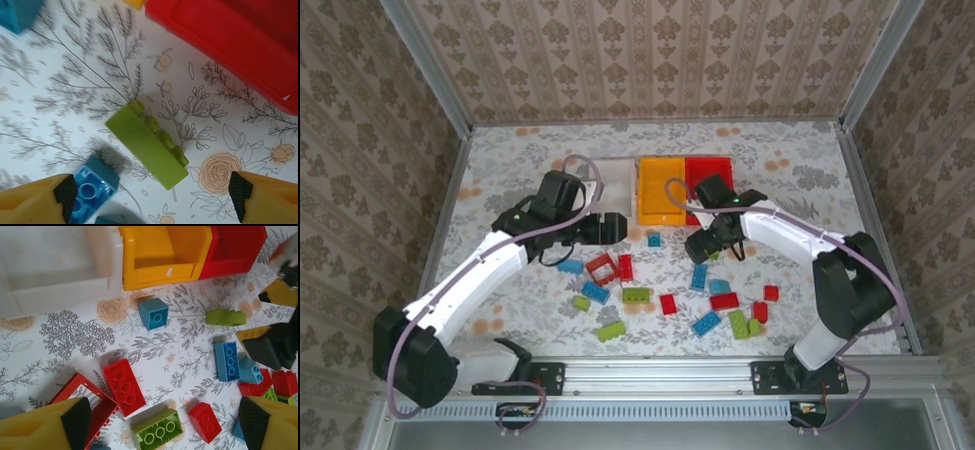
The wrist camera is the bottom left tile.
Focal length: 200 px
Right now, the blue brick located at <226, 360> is 24.9 cm from the gripper tips.
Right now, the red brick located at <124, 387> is 15.4 cm from the gripper tips.
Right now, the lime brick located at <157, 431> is 18.9 cm from the gripper tips.
